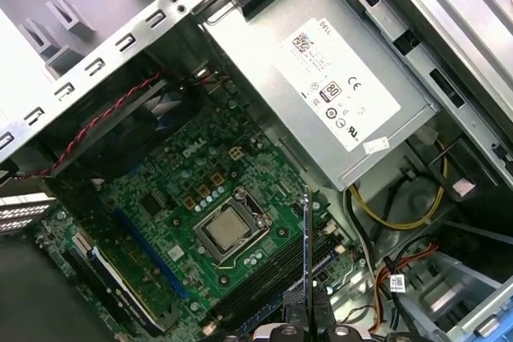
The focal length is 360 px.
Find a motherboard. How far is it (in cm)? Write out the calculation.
Pixel: (182, 249)
Endpoints: (82, 293), (297, 172)
Span in the image = sqrt((297 - 82)**2 + (293 - 172)**2) = 247 px
Actual span ~ 24.5 cm
Distance from the camera = focal length * actual span / span in the image = 360 * 24.5 / 247 = 35.7 cm
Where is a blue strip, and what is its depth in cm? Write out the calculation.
Pixel: (119, 213)
Endpoints: (116, 209), (187, 298)
Span in the image = sqrt((187 - 116)**2 + (298 - 209)**2) = 114 px
Actual span ~ 11.2 cm
Distance from the camera = focal length * actual span / span in the image = 360 * 11.2 / 114 = 35.4 cm
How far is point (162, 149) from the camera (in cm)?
35.7
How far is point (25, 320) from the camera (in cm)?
28.8
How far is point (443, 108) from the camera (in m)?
0.216
